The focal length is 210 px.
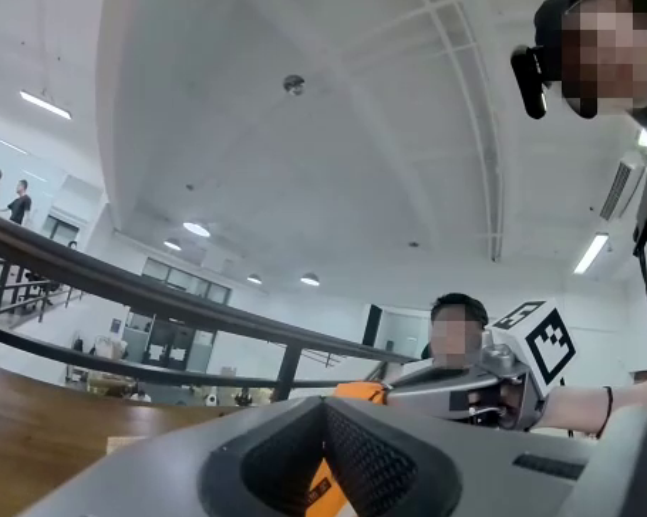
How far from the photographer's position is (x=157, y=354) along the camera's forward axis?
550.8 centimetres

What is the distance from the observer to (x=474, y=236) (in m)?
3.668

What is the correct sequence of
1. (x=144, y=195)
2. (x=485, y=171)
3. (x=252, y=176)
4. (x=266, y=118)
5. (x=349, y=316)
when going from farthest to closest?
(x=349, y=316)
(x=144, y=195)
(x=252, y=176)
(x=266, y=118)
(x=485, y=171)

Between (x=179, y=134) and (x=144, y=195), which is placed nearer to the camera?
(x=179, y=134)

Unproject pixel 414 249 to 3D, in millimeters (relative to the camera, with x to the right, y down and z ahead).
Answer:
(2017, -240, 4593)

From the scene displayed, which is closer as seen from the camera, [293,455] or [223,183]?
[293,455]

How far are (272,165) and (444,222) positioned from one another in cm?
315.3

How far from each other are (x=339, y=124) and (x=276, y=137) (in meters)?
0.944

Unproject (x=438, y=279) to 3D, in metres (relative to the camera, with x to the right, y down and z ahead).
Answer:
(2.715, 0.430, 4.690)

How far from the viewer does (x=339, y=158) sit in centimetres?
312.1

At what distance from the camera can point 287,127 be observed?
9.235 feet

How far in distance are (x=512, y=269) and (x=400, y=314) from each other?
314.8 cm

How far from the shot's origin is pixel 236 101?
2520 mm

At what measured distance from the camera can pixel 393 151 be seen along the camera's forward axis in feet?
9.147

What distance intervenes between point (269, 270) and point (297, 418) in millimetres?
7003

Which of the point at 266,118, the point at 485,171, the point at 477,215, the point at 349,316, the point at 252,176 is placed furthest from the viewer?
the point at 349,316

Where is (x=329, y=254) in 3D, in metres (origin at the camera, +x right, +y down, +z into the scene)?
(0.145, -0.097, 5.543)

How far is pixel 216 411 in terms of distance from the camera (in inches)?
16.94

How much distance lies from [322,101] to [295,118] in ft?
1.502

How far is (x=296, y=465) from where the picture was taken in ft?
0.221

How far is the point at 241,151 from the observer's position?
10.773ft

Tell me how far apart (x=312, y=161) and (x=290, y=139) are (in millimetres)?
462

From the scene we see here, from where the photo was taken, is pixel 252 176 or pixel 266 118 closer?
pixel 266 118
